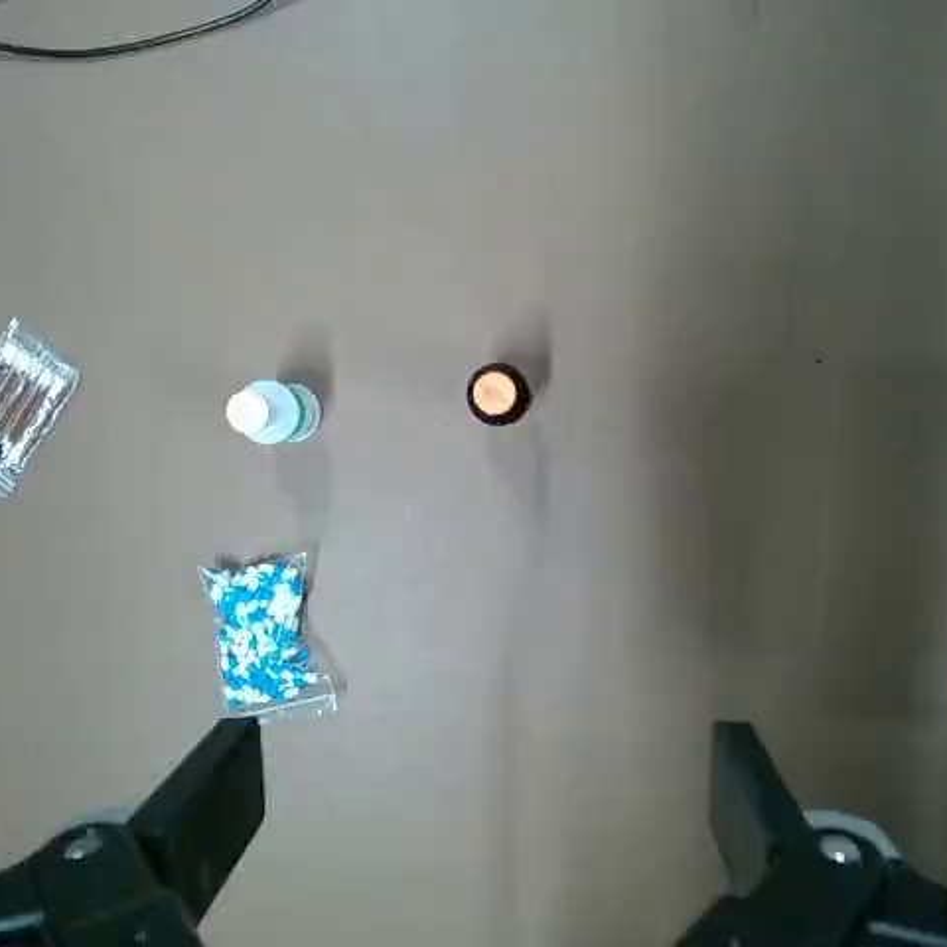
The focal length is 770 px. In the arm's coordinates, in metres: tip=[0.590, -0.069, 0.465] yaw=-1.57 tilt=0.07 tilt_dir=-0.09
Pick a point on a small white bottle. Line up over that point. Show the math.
Small white bottle: at (273, 413)
Spot straight below the gripper: (528, 514)
Gap right in the picture ≈ -0.176 m
Gap up in the picture ≈ 0.080 m
Picture right, in the arm's axes = (cos(yaw), sin(yaw)) = (cos(-1.57), sin(-1.57)) = (0.001, -1.000)
Picture up, in the arm's axes = (-sin(yaw), cos(yaw)) = (1.000, 0.001)
Move = gap right × picture right + gap up × picture up = -0.176 × (0.001, -1.000) + 0.080 × (1.000, 0.001) = (0.080, 0.176) m
Goal = tip + move = (0.590, -0.069) + (0.080, 0.176) = (0.670, 0.107) m
Distance to move = √(0.080² + 0.176²) = 0.193 m
Lined up already (within 0.02 m)? 0.193 ≥ 0.02, so no
